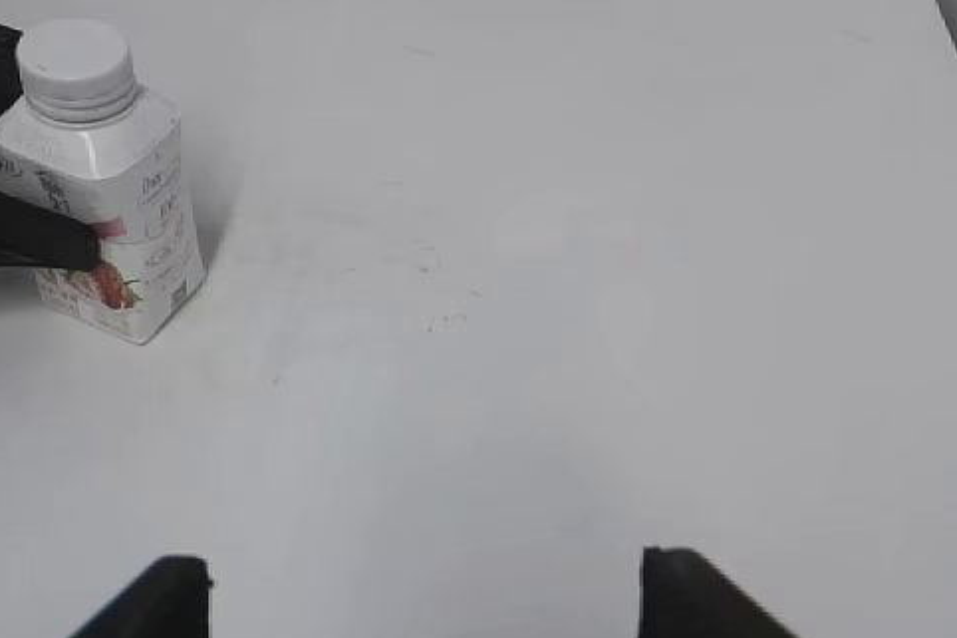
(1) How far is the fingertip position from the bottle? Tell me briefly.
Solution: About 31.5 centimeters straight-line.
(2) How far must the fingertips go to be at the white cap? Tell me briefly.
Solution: Distance is 31.7 centimeters.
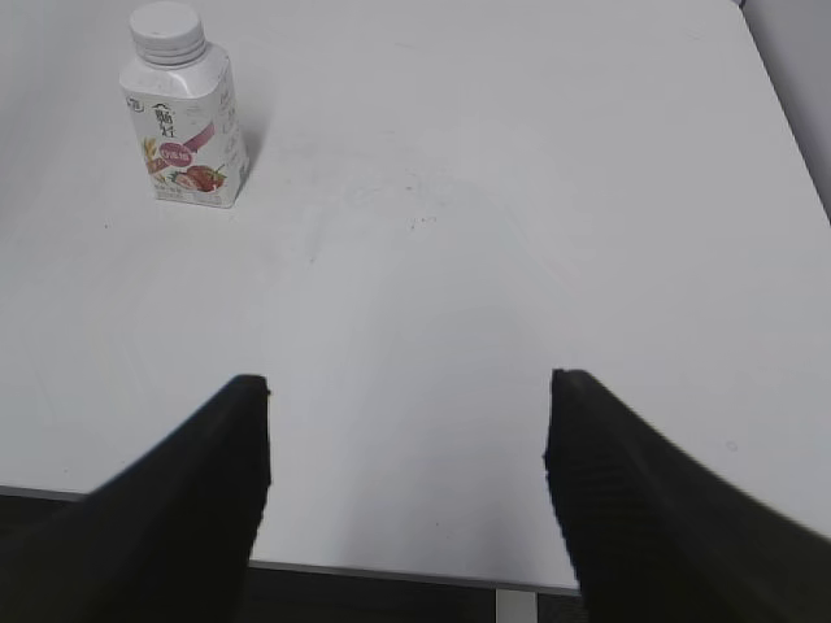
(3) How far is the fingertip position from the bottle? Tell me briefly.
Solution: About 32.0 centimeters straight-line.
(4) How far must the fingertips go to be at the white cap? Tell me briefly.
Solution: Distance is 31.9 centimeters.
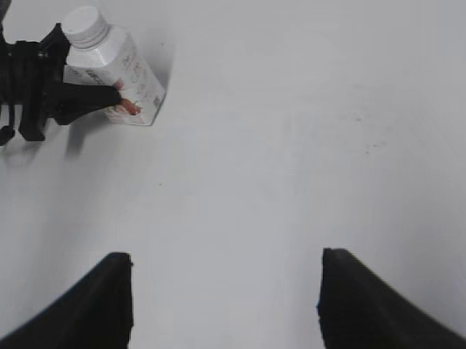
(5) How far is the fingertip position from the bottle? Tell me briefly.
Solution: About 36.6 centimeters straight-line.
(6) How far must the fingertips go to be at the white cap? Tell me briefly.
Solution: Distance is 35.7 centimeters.
